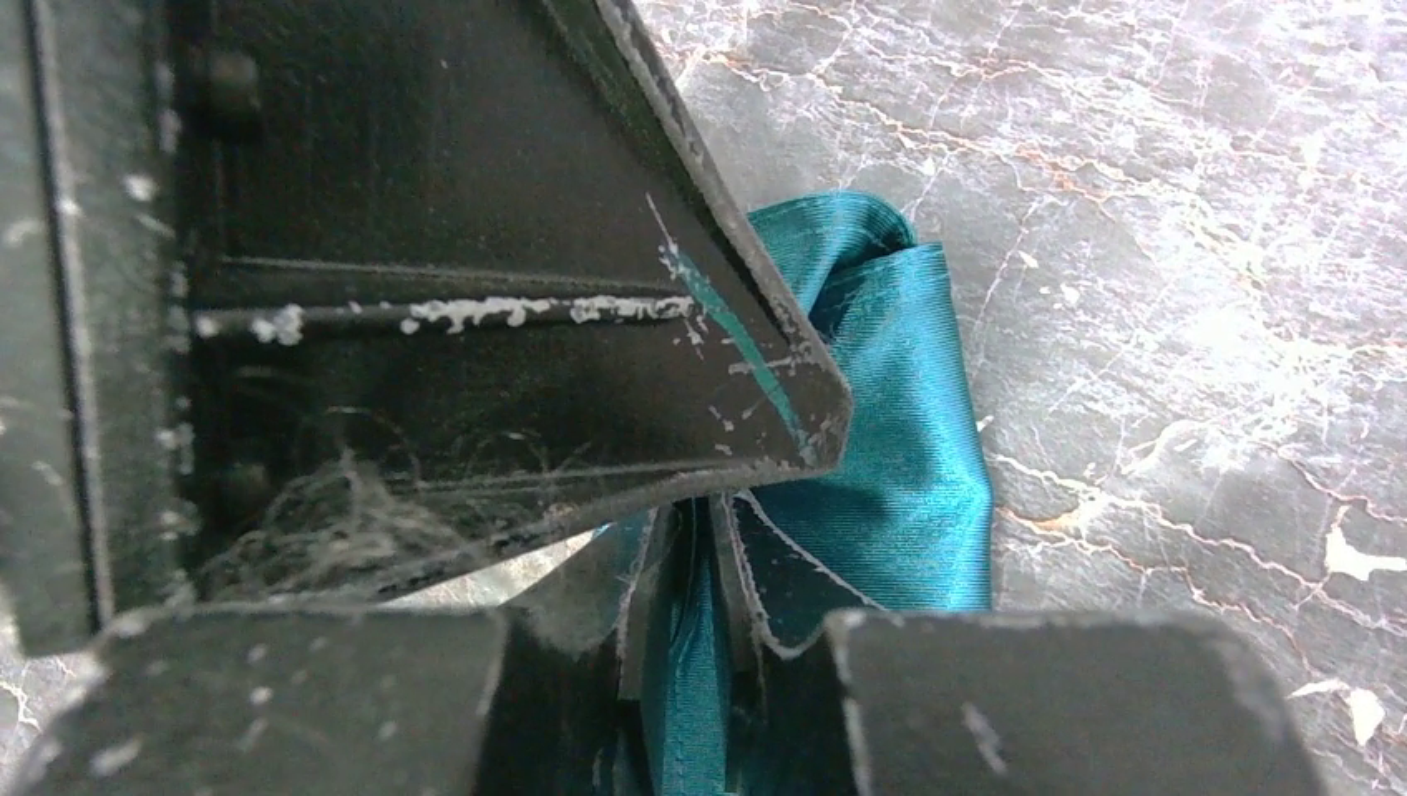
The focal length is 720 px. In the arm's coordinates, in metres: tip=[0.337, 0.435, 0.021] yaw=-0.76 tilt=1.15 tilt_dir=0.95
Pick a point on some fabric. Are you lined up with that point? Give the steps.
Fabric: at (891, 518)
Where the gripper would land, going straight down: (692, 481)
Error right in the picture ~ 0.039 m
Error up in the picture ~ -0.008 m
Picture right, in the arm's axes = (cos(yaw), sin(yaw)) = (cos(-0.76), sin(-0.76)) = (0.725, -0.689)
Picture up, in the arm's axes = (-sin(yaw), cos(yaw)) = (0.689, 0.725)
Move = error right * picture right + error up * picture up = 0.039 * (0.725, -0.689) + (-0.008) * (0.689, 0.725) = (0.023, -0.033) m
Goal = tip + move = (0.337, 0.435) + (0.023, -0.033) = (0.360, 0.402) m
Distance to move = sqrt(0.023**2 + (-0.033)**2) = 0.040 m
Lined up (within 0.02 m)? 0.040 >= 0.02, so no
